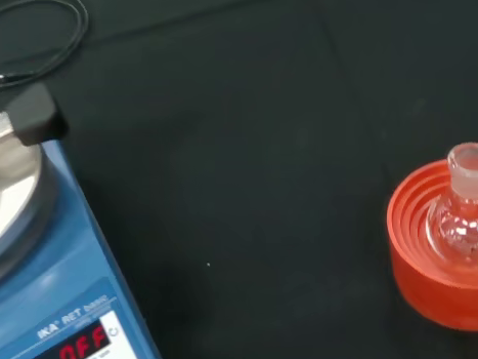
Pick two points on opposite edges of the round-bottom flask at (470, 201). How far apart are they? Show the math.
Physical size ≈ 7.3 cm
Edges: (470, 143), (470, 268)
Apparent size = 268 - 143 = 125 px
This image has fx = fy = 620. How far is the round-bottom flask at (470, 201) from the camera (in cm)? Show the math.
Distance = focal length · physical size / apparent size = 620 · 7.3 / 125 = 36.2 cm
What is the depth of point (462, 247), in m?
0.362
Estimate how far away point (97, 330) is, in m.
0.362
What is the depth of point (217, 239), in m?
0.451
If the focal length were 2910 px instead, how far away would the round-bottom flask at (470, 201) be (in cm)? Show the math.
Distance = focal length · physical size / apparent size = 2910 · 7.3 / 125 = 169.9 cm
